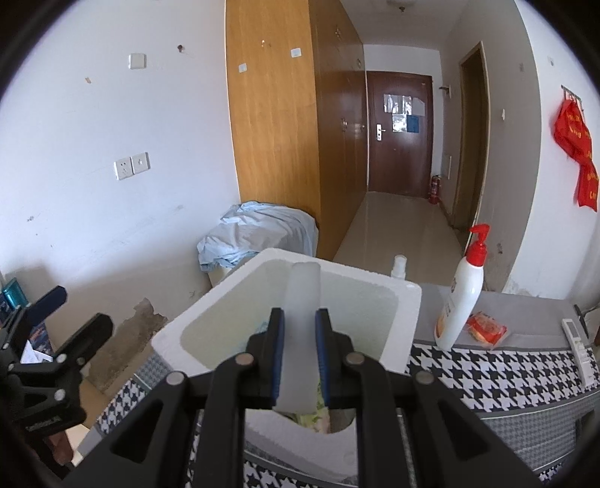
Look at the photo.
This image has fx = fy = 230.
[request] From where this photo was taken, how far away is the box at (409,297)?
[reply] Depth: 18.4 centimetres.
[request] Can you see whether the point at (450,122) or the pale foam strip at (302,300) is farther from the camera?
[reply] It's the point at (450,122).
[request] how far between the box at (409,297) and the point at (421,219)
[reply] They're about 280.7 centimetres apart.
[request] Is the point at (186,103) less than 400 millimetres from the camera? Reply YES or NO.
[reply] NO
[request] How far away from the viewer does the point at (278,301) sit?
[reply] The point at (278,301) sits about 26.6 centimetres away.
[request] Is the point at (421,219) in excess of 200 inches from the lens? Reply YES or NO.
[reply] NO
